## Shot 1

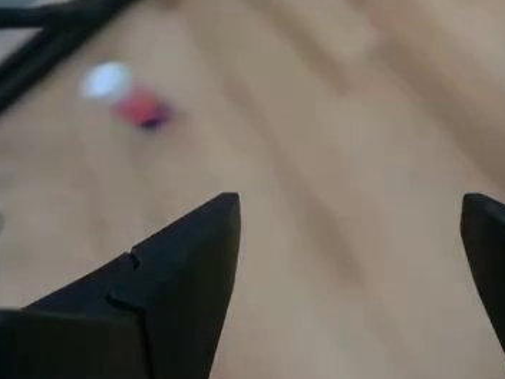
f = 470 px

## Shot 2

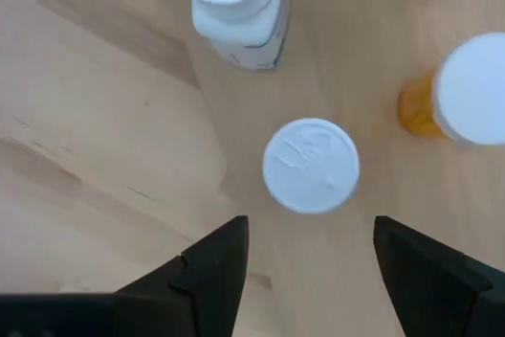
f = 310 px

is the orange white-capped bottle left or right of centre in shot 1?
left
